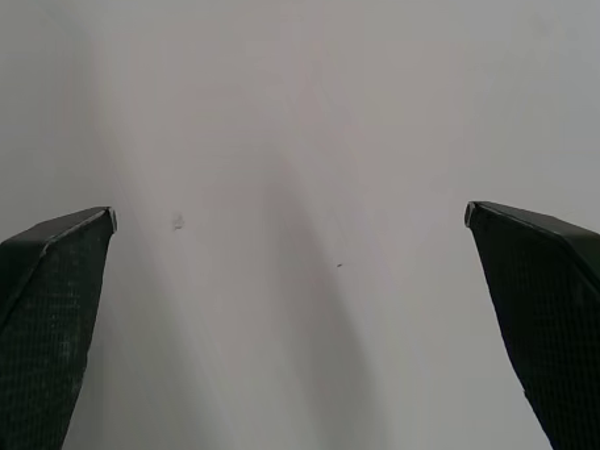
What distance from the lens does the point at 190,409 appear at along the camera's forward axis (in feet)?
0.472

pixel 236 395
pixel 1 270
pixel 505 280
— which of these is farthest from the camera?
pixel 236 395

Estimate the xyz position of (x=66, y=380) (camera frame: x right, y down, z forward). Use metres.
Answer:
(-0.034, 0.023, 0.076)

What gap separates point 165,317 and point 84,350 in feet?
0.218

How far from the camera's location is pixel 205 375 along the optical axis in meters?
0.148

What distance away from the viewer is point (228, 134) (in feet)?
0.573

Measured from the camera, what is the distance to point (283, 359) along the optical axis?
15.3cm

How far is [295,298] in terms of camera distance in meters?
0.160

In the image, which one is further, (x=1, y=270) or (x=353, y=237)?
(x=353, y=237)

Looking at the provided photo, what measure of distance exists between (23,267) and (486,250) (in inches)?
3.06

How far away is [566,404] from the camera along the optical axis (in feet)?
0.243

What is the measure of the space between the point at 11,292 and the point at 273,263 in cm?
10.4

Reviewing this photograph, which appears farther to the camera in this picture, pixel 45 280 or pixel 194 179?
pixel 194 179

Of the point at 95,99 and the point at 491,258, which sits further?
the point at 95,99

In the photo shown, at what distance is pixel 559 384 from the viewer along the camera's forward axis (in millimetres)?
75

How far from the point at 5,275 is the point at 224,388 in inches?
3.67

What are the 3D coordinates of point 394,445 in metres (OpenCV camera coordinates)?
(0.026, 0.061, 0.149)

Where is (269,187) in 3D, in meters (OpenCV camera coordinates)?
(-0.010, -0.013, 0.171)

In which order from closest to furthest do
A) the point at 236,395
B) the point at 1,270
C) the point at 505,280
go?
the point at 1,270
the point at 505,280
the point at 236,395

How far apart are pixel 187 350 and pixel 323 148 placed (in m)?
0.080

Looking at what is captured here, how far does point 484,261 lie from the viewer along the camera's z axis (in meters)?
0.100

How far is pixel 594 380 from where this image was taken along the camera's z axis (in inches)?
2.69

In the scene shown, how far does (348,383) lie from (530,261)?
0.085m
